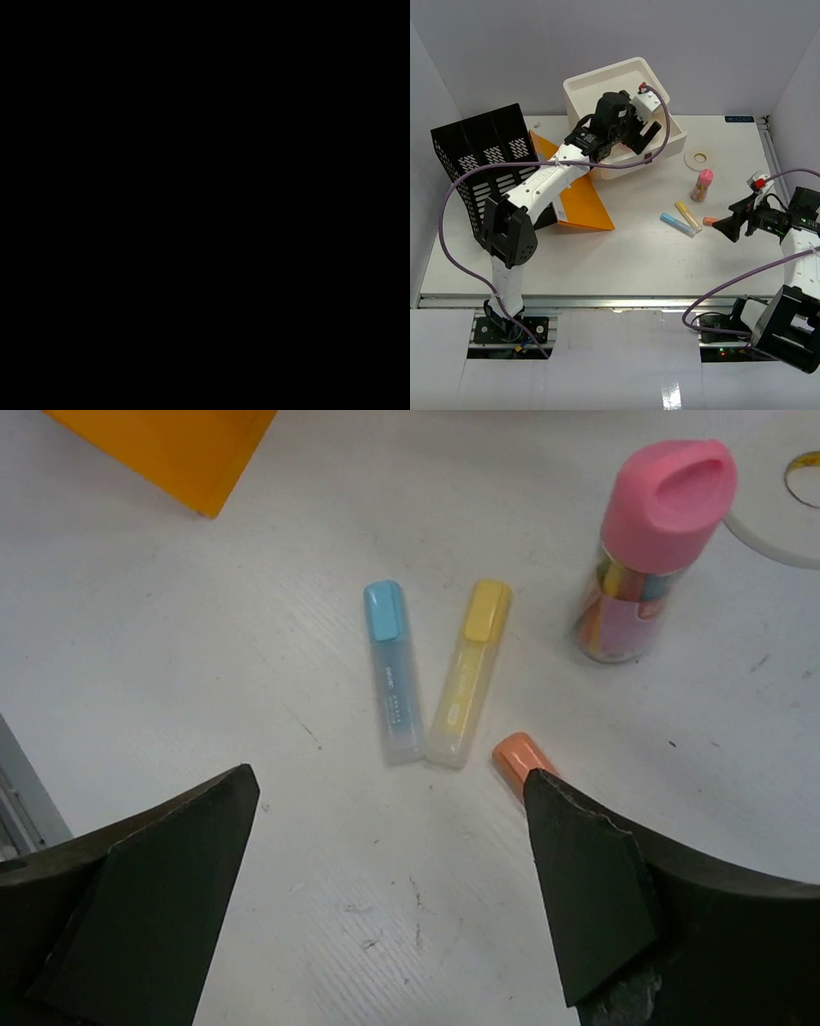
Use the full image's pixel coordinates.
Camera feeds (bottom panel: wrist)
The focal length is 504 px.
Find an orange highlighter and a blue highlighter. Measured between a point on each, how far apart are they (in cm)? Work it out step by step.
Orange highlighter: at (519, 761), depth ≈ 26.8 cm
Blue highlighter: at (391, 673), depth ≈ 29.9 cm
Offset in the image plane ≈ 8.5 cm
Depth offset = 29.9 − 26.8 = 3.1 cm
Straight-line distance = √(offset in the image plane² + depth offset²) = √(8.5² + 3.1²) = 9.0 cm
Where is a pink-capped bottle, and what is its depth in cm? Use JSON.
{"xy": [647, 553], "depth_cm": 19.4}
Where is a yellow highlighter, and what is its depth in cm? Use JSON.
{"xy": [467, 673], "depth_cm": 29.2}
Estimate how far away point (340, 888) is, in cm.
27.9
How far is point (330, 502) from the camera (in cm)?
36.4
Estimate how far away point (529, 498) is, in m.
0.337
